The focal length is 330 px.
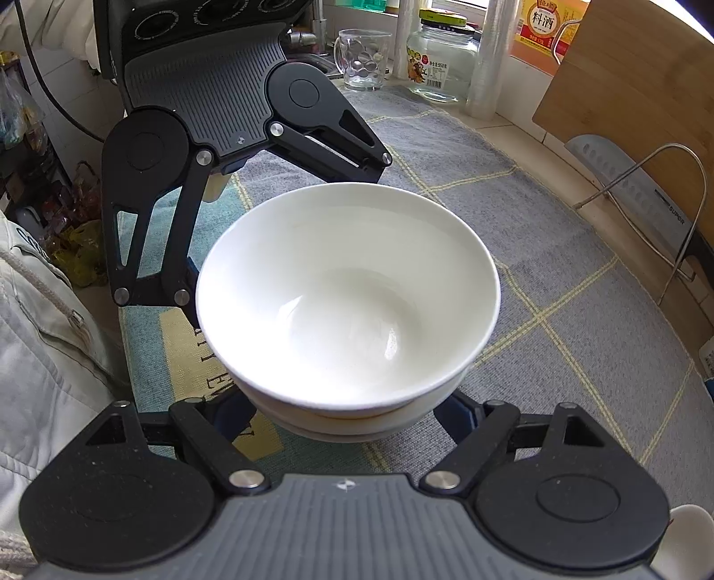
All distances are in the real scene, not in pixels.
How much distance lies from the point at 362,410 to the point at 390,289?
8.0 cm

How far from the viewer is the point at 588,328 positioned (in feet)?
0.707

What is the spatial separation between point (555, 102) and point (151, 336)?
468 millimetres

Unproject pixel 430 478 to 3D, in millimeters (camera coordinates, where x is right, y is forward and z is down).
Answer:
(16, 56, 33)

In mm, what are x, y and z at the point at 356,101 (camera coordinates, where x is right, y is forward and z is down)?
(16, 408, -286)

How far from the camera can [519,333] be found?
21.1 centimetres

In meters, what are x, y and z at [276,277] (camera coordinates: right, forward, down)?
(-0.030, 0.144, -0.011)

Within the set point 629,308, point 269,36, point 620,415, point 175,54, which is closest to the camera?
point 175,54

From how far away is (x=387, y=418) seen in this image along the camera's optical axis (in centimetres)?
8.9

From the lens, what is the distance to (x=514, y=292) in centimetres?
23.0

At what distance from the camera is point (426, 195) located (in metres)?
0.290

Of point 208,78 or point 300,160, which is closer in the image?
point 208,78

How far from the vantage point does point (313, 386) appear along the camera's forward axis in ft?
0.424

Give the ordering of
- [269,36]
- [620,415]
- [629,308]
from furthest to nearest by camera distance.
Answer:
[629,308]
[620,415]
[269,36]

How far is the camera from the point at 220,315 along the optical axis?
0.356 ft

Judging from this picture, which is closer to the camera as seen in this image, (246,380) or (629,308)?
(246,380)

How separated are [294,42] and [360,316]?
2.319 feet

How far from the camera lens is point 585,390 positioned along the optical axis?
186mm

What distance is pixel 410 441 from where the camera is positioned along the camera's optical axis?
17.1 cm

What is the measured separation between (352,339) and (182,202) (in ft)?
0.313

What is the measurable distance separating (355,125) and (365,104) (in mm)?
291

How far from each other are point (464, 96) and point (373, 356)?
473 millimetres
